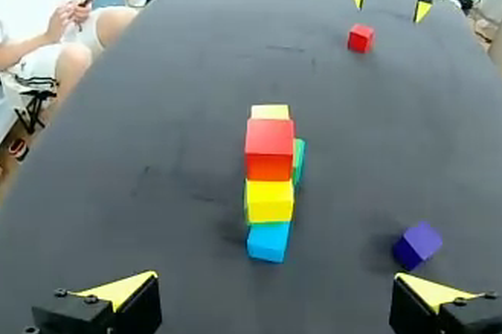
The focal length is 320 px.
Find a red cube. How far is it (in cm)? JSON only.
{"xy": [267, 134], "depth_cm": 20.7}
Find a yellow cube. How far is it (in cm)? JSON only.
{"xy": [267, 199], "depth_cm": 21.3}
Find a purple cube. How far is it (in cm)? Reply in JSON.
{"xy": [417, 246], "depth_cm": 25.3}
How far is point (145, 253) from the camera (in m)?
0.273
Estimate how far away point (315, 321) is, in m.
0.243
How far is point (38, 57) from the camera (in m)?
0.874
